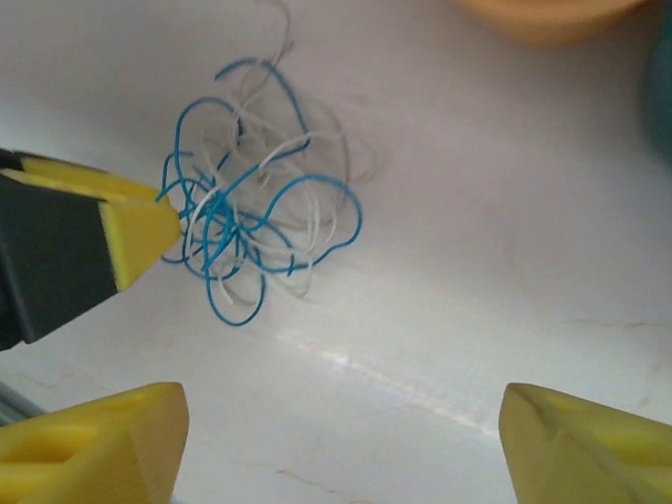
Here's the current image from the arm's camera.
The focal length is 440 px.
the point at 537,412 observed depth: 78 mm.
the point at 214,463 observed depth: 283 mm.
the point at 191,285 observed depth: 273 mm.
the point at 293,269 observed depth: 243 mm.
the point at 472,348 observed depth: 211 mm.
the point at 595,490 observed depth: 61 mm.
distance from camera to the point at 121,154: 281 mm.
